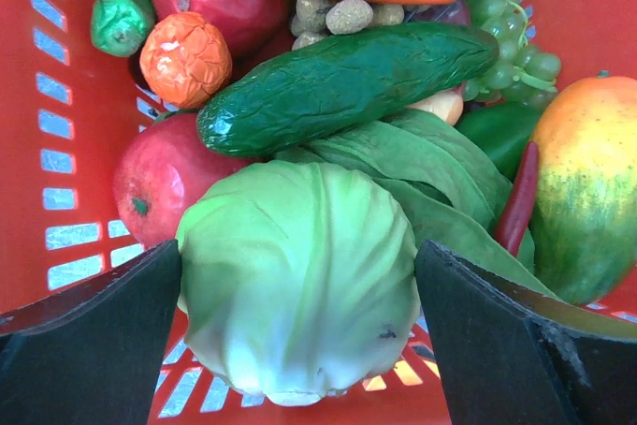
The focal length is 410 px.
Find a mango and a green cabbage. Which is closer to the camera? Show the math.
Mango: at (600, 177), depth ≈ 18.4 cm
Green cabbage: at (300, 275), depth ≈ 12.8 cm
Comparison: 12.8 < 18.4
Closer to the camera: green cabbage
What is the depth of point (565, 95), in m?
0.200
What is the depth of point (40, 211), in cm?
15.2
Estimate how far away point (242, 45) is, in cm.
21.0
